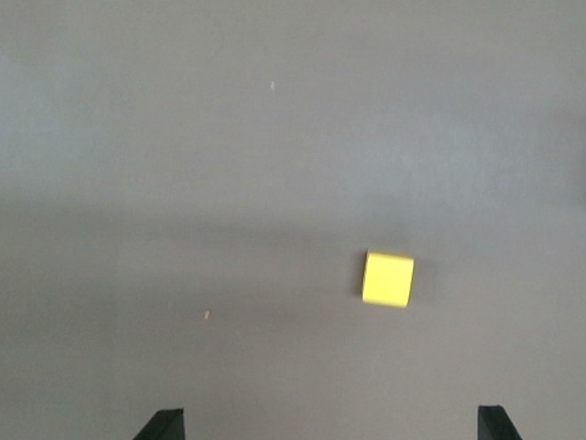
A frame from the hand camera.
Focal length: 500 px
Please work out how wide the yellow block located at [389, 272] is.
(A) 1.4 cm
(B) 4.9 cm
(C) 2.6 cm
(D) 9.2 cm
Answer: (B)
